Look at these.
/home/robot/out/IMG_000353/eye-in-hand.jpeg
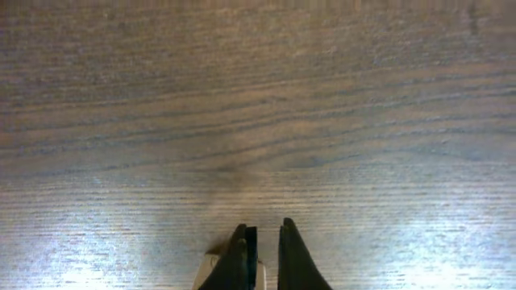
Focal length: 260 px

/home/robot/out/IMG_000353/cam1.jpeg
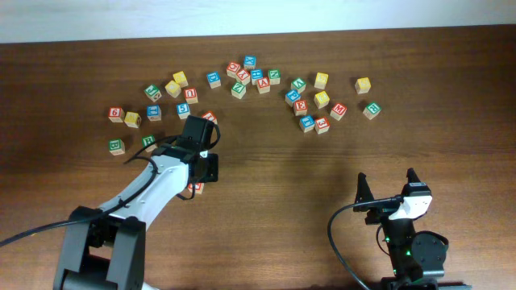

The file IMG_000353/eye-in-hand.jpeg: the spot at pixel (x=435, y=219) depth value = 12 cm
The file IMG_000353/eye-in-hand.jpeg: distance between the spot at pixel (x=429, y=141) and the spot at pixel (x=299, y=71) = 7 cm
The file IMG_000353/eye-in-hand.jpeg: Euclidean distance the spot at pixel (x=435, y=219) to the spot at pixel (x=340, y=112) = 7 cm
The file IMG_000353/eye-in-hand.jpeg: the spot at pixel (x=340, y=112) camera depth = 11 cm
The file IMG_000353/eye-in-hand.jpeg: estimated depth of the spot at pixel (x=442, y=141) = 11 cm
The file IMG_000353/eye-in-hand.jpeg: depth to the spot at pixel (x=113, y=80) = 11 cm
